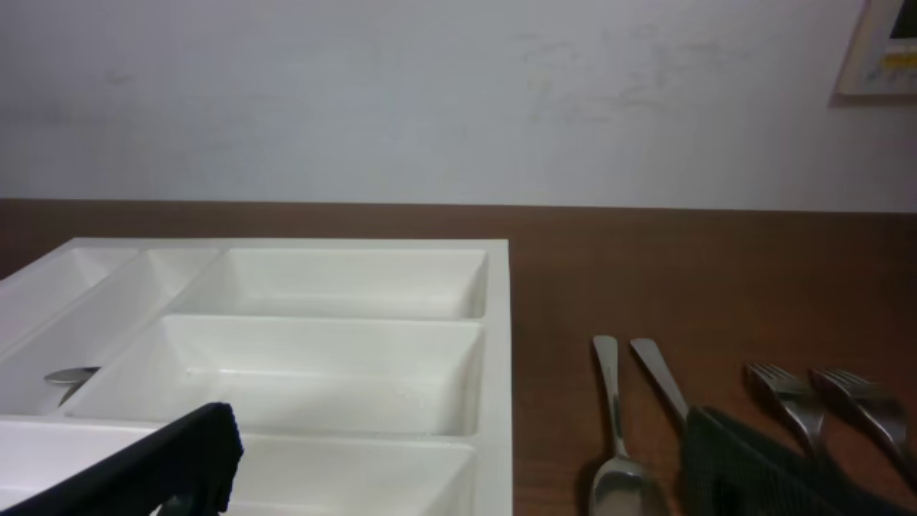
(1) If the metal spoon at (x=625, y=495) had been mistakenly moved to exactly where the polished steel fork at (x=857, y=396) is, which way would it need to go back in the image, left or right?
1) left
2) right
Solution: 1
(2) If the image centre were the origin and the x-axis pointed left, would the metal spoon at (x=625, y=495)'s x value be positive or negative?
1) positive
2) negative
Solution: 2
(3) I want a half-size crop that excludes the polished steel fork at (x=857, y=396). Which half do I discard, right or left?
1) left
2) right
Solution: 2
